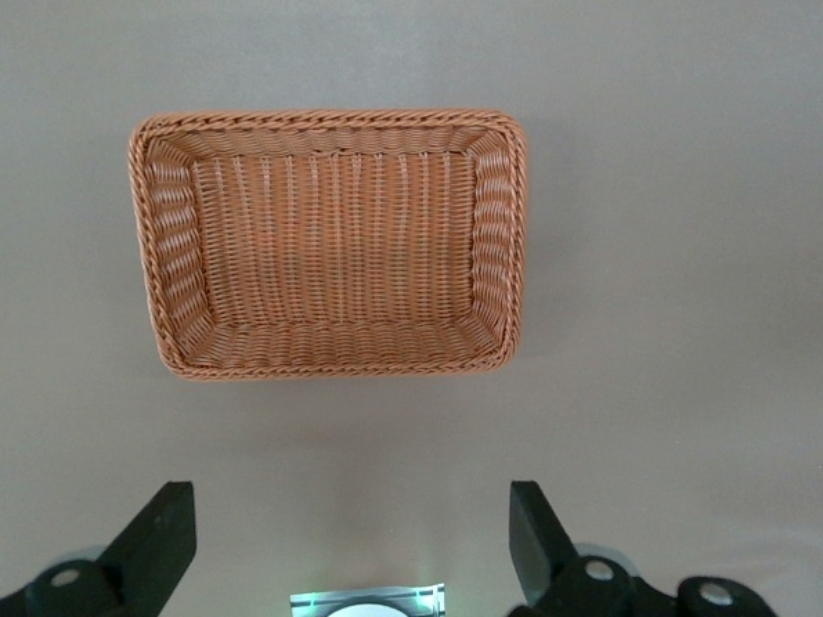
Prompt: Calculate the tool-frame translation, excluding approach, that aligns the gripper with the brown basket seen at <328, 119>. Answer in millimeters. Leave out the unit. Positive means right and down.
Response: [-40, -181]

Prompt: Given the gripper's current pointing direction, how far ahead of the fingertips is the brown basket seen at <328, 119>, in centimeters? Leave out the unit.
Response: 30.7

